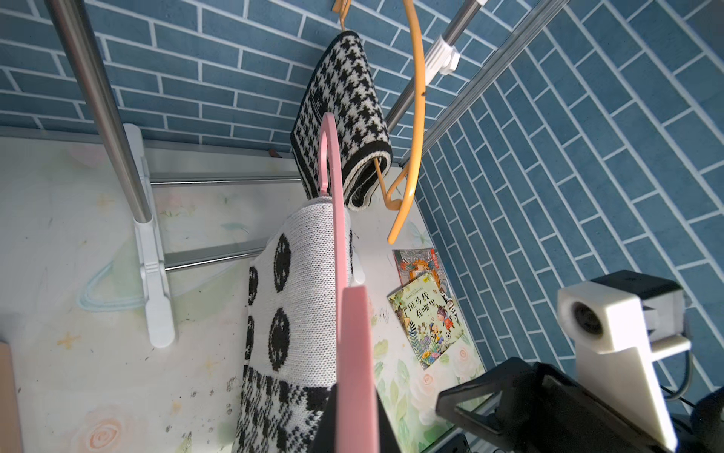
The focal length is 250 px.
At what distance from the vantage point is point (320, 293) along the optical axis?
0.729ft

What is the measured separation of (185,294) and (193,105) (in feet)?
1.14

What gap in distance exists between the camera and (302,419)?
0.20m

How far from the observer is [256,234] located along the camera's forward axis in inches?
21.41

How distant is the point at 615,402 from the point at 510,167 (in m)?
0.61

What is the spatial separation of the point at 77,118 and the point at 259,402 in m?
0.58

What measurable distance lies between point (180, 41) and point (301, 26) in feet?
0.64

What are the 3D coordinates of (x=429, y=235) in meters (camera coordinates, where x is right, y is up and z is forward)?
(0.263, 0.019, 0.880)

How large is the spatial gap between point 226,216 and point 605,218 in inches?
30.54

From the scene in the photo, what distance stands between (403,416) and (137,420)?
18.49 inches

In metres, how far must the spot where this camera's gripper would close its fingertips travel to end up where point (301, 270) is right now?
0.14

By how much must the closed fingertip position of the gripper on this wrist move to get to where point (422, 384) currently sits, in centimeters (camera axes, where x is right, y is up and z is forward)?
(16.2, -26.4, 50.4)

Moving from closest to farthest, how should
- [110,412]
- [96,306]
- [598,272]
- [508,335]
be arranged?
[110,412]
[96,306]
[598,272]
[508,335]

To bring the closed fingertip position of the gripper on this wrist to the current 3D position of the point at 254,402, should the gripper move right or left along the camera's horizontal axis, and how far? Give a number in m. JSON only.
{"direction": "left", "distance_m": 0.118}

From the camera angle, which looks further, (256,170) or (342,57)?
(256,170)

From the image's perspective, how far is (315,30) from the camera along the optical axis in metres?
0.45

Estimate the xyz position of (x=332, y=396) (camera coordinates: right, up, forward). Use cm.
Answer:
(-0.6, -4.0, 6.9)

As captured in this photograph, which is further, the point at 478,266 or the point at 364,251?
the point at 478,266

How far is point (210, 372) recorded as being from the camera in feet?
1.35

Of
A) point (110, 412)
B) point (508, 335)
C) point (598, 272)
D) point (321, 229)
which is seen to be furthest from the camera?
point (508, 335)

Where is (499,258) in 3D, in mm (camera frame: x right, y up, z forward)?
(399, -43, 693)

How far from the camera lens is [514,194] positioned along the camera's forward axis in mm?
646

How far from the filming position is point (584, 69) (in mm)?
516

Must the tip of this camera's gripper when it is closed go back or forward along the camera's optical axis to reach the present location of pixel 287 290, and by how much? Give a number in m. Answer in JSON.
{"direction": "forward", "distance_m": 0.149}

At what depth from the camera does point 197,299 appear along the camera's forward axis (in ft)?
1.46

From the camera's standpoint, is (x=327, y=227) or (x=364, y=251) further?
(x=364, y=251)

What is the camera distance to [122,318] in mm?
390
